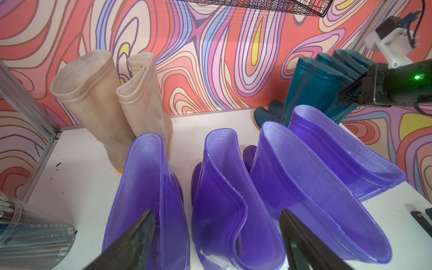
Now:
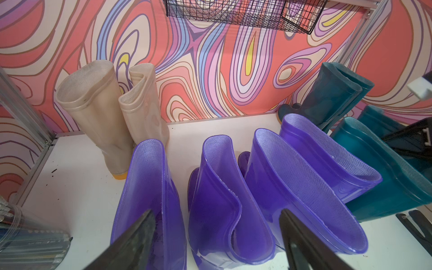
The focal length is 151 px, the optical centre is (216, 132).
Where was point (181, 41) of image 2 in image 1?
[183, 29]
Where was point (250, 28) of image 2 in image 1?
[256, 12]
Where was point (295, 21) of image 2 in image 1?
[307, 3]
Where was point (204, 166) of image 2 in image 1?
[206, 162]
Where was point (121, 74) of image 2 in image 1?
[121, 65]
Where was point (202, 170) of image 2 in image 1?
[204, 167]
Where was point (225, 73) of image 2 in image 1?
[230, 63]
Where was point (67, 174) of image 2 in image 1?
[71, 168]
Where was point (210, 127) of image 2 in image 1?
[214, 120]
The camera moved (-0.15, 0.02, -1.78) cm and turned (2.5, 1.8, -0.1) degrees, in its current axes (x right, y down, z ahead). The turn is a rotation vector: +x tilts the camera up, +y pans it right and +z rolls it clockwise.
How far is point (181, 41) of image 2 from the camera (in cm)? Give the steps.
In image 1: (183, 29)
Lens distortion: small, but non-square pixels can throw off triangulation
Depth ≈ 48.6 cm
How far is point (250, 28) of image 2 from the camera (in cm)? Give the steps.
In image 1: (256, 12)
Lens distortion: small, but non-square pixels can throw off triangulation
Depth ≈ 52.1 cm
